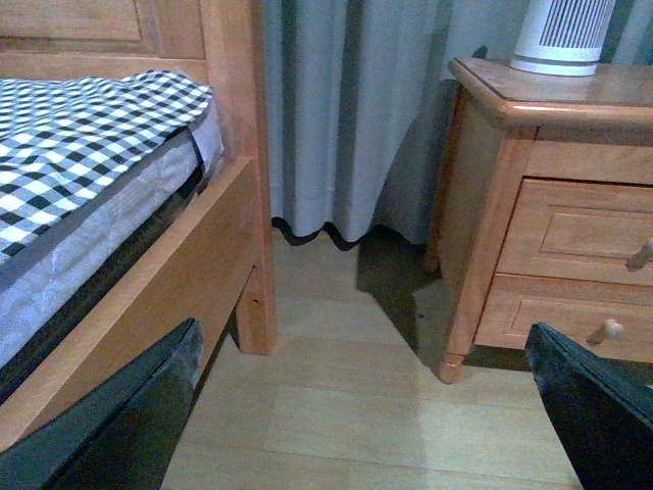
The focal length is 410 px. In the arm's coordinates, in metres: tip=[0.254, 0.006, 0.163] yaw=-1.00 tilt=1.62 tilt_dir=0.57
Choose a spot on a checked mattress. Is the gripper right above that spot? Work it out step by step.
Checked mattress: at (70, 133)
Spot straight below the gripper: below the picture
Error right in the picture ≈ -0.209 m
Error up in the picture ≈ 0.242 m
Picture right, in the arm's axes = (cos(yaw), sin(yaw)) = (cos(-1.00), sin(-1.00)) = (0.540, -0.841)
Picture up, in the arm's axes = (-sin(yaw), cos(yaw)) = (0.841, 0.540)
Move = error right × picture right + error up × picture up = -0.209 × (0.540, -0.841) + 0.242 × (0.841, 0.540) = (0.091, 0.306) m
Goal = tip + move = (0.254, 0.006) + (0.091, 0.306) = (0.345, 0.312) m
Distance to move = √(0.091² + 0.306²) = 0.319 m
Lined up (within 0.02 m)? 0.319 ≥ 0.02, so no
